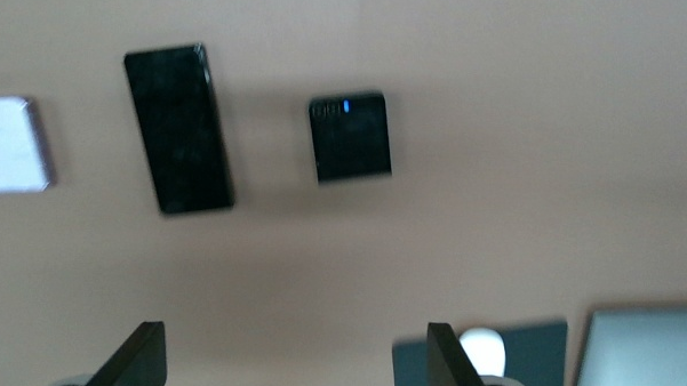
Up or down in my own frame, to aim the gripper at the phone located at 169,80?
Up
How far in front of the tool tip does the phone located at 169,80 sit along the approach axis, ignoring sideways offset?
Approximately 23.6 cm
